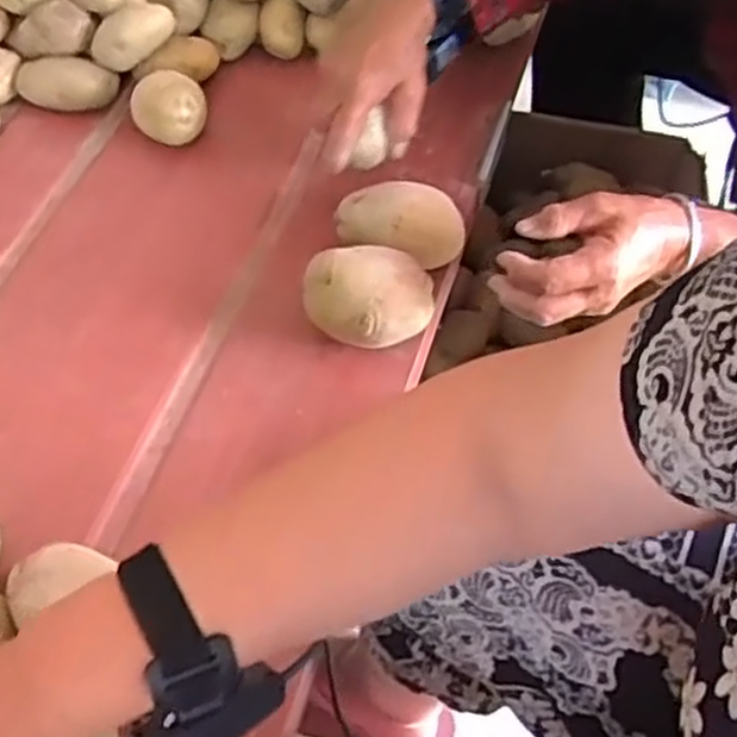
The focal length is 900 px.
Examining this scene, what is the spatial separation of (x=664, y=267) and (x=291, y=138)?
1.086 feet

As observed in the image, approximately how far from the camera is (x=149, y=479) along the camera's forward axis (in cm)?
61.4

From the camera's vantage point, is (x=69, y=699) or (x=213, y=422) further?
(x=213, y=422)

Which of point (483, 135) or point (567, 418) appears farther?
point (483, 135)

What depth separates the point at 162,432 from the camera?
2.077 ft

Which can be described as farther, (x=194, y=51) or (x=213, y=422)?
(x=194, y=51)

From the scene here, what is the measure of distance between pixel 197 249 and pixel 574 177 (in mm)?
479

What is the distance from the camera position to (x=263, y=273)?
2.312 ft

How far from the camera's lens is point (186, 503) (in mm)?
599

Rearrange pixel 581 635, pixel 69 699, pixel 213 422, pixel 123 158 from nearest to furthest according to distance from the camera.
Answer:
pixel 69 699, pixel 581 635, pixel 213 422, pixel 123 158

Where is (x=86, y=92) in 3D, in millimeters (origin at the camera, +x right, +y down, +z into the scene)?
(-256, -251, 797)

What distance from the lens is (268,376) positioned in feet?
2.112

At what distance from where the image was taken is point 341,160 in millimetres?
692

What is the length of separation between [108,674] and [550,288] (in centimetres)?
33.7

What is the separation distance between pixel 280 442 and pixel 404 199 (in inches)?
8.03

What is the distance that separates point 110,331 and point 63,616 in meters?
0.347

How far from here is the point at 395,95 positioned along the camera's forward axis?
26.77 inches

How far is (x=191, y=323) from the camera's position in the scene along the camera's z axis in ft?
2.251

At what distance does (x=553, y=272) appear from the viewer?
0.554 metres

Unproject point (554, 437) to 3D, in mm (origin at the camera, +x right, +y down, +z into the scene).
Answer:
(78, 29, 382)

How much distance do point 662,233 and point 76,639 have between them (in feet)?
1.369

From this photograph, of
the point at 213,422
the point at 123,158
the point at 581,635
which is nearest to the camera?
the point at 581,635

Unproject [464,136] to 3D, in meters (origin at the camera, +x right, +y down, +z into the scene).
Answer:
(0.086, -0.206, 0.783)
